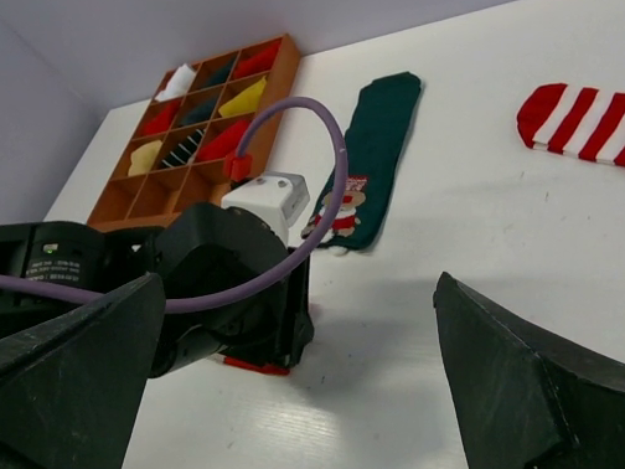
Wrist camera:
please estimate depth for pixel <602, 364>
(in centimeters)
8.1 cm.

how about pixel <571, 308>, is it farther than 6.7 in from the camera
Yes.

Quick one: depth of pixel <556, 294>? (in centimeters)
40.1 cm.

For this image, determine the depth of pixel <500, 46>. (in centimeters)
59.6 cm.

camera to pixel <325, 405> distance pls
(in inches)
17.4 in.

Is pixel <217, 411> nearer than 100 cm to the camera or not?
Yes.

